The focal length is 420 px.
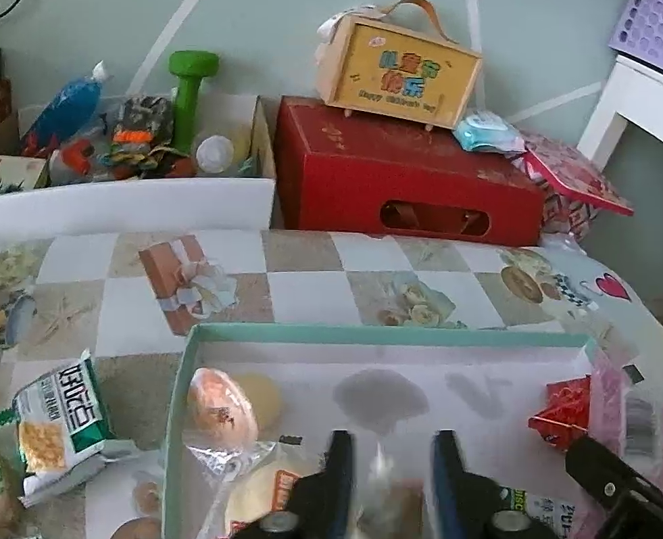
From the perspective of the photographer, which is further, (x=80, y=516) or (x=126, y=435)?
(x=126, y=435)

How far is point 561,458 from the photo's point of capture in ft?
0.717

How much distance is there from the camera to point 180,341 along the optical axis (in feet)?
0.829

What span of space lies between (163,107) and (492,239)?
484mm

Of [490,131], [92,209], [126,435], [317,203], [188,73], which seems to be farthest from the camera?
[490,131]

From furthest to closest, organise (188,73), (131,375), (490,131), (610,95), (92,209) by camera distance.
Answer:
1. (610,95)
2. (490,131)
3. (188,73)
4. (92,209)
5. (131,375)

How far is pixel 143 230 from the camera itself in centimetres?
34.7

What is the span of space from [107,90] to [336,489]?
0.666 meters

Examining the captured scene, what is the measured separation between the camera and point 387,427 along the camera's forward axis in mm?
225

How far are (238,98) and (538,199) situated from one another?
0.462 meters

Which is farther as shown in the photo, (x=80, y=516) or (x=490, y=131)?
(x=490, y=131)

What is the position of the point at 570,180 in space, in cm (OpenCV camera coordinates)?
(33.9, -14.3, 52.7)

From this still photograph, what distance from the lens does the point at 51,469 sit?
0.479ft

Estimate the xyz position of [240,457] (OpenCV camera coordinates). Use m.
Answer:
(-0.041, 0.079, 0.165)

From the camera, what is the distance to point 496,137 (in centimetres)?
55.5

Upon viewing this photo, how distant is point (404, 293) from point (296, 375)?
4.87 inches

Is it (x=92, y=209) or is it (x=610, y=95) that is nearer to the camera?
(x=92, y=209)

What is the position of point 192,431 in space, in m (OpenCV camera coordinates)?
(-0.075, 0.081, 0.197)

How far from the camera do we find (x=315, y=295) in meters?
0.305

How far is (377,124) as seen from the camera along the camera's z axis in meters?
0.562

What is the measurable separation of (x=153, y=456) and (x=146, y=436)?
0.013m

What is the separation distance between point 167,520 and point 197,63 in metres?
0.535

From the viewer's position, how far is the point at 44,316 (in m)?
0.241
